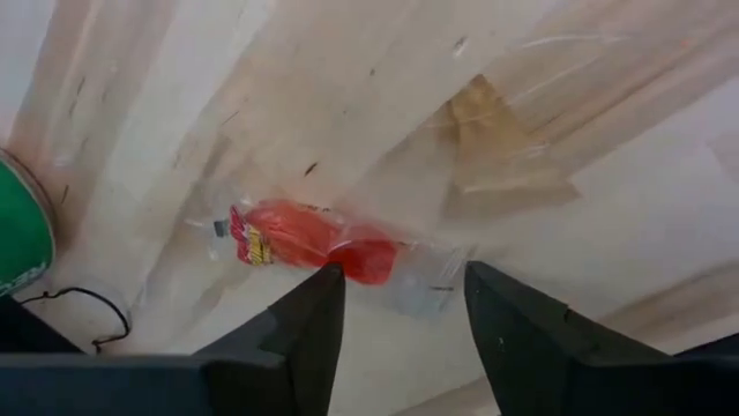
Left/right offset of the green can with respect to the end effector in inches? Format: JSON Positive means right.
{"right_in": -5}
